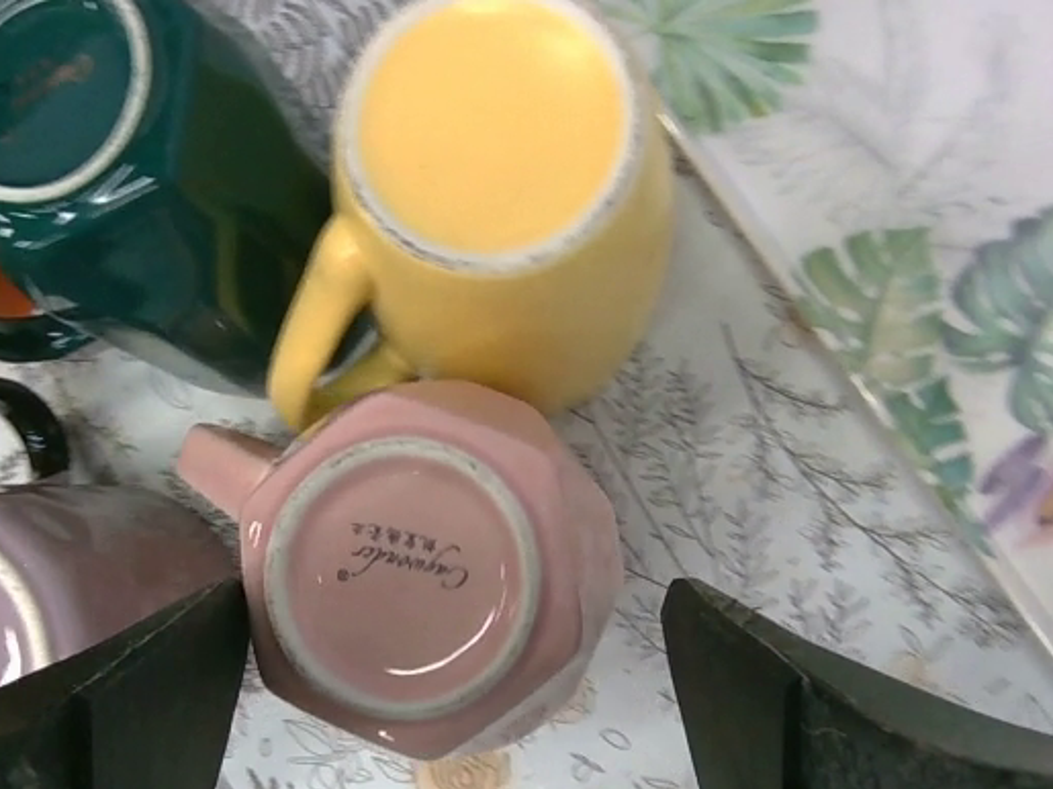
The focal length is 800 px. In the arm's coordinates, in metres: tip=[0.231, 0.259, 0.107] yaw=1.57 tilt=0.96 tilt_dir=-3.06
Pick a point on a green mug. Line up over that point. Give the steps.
Green mug: pixel (113, 158)
Where the gripper would land: (450, 603)
Offset right in the image ≈ -0.057 m
Offset up in the image ≈ 0.081 m
Image right, in the arm's axes = (cos(yaw), sin(yaw)) = (cos(1.57), sin(1.57)) = (0.001, 1.000)
Image up, in the arm's axes = (-sin(yaw), cos(yaw)) = (-1.000, 0.001)
Move = offset right * image right + offset up * image up = -0.057 * (0.001, 1.000) + 0.081 * (-1.000, 0.001) = (-0.081, -0.057) m
Target = tip + move = (0.231, 0.259) + (-0.081, -0.057) = (0.150, 0.202) m
Distance to move = sqrt((-0.081)^2 + (-0.057)^2) = 0.099 m
Lined up before moving (within 0.02 m)? 0.099 >= 0.02, so no
